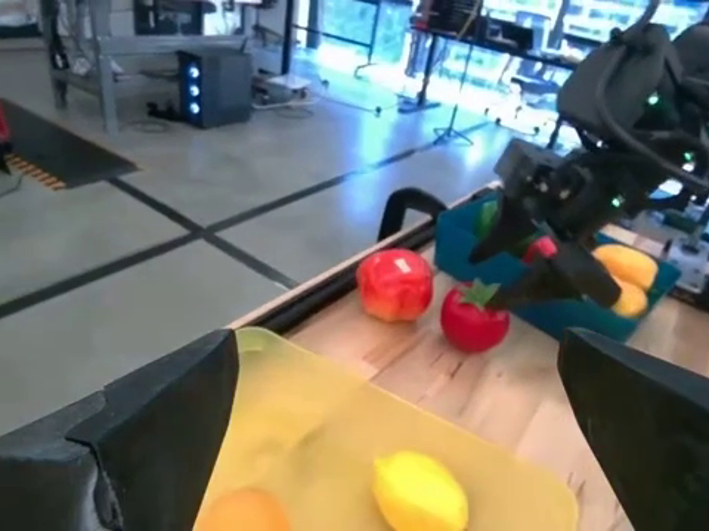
the green calyx at (479, 292) L/R of the fingertips ... right
the tomato at (395, 272) separation from fingertips ... 0.371 meters
the green calyx at (479, 292) forward separation from fingertips along the gripper's pointing direction ... 0.332 meters
